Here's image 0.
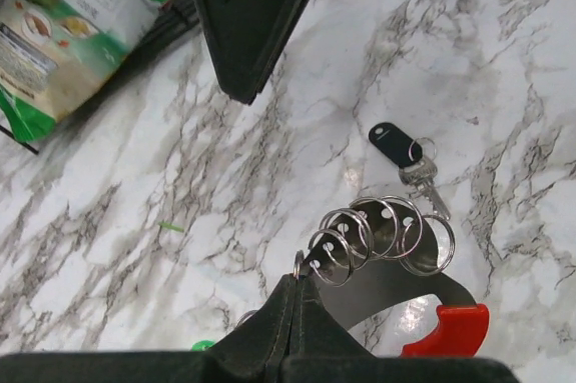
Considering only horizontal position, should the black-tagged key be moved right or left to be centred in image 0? left
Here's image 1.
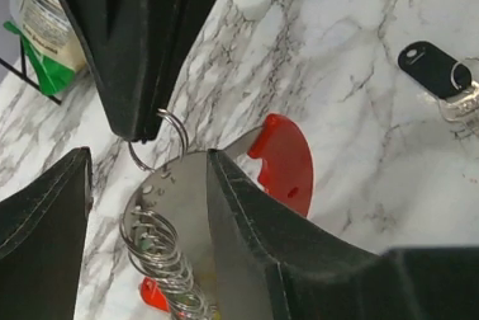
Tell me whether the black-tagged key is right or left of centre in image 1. right
